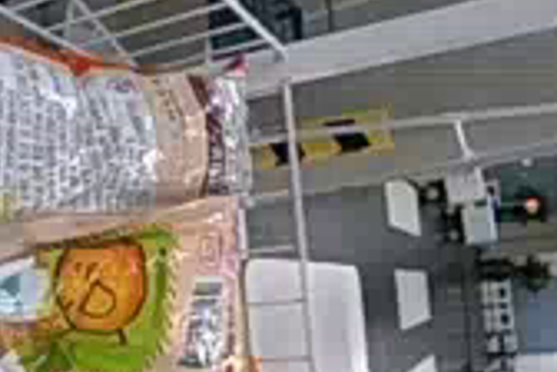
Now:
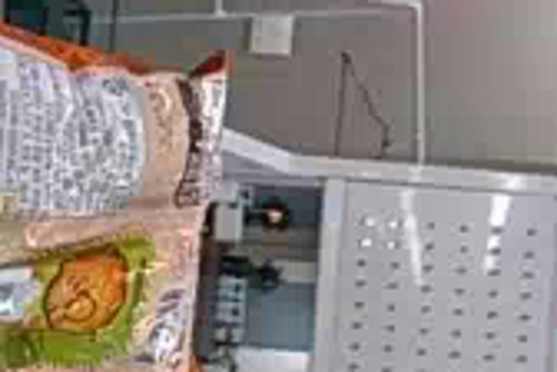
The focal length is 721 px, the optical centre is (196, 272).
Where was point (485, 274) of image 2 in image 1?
out of view
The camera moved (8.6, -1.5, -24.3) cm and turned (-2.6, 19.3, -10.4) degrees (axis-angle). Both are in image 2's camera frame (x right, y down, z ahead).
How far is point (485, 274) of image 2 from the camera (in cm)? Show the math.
In image 1: out of view, so can't triangulate
Estimated depth ~ 54.4 cm
